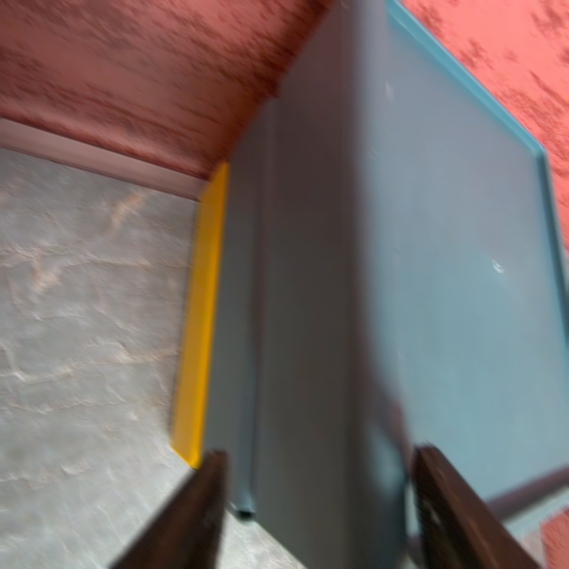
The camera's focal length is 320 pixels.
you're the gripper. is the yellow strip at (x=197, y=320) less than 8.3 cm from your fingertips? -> No
